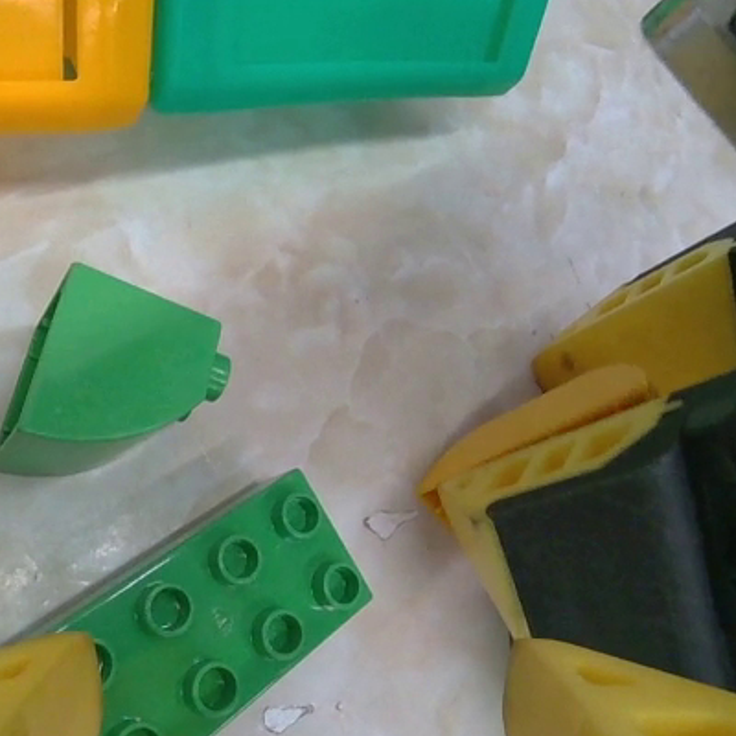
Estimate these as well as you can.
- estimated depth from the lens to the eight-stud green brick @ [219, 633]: 13.2 cm
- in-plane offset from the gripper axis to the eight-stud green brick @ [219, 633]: 1.5 cm left / 2.3 cm down
